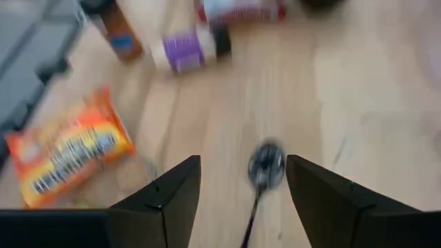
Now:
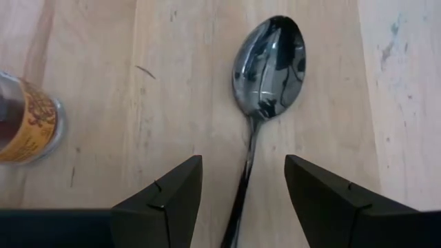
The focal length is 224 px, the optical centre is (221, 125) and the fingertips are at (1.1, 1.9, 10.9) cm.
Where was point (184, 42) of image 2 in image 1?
[227, 149]
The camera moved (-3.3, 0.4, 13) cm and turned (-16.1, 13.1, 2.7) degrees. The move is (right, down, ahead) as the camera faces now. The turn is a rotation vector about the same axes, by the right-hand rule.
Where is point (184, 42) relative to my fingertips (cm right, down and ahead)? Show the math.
Same point in image 1: (227, 149)
Lens distortion: small
With the camera's turn undone = (227, 149) rotated by (16.1, -13.1, -2.7) degrees = (174, 86)
Disparity in y = 86 - 42 = 44 px
Pixels from centre = 86 - 125 = -39 px
Depth = (focal length × move down - pixels from centre × move ahead) / disparity = (224 × 0.4 - (-39) × 13) / 44 = (89.6 - (-507)) / 44 = 596.6 / 44 = 13.6 cm
Right of the camera = (x - centre x) × depth / focal length = (184 - 221) × 13.6 / 224 = -2.2 cm
Down from the camera = (y - centre y) × depth / focal length = (42 - 125) × 13.6 / 224 = -5.0 cm
Offset = (right, down, depth) - fingertips = (-2.2, -5.0, 13.6) - (1.1, 1.9, 10.9) = (-3.3, -6.9, 2.7) cm
If I closed now, would that point be between the fingertips? no
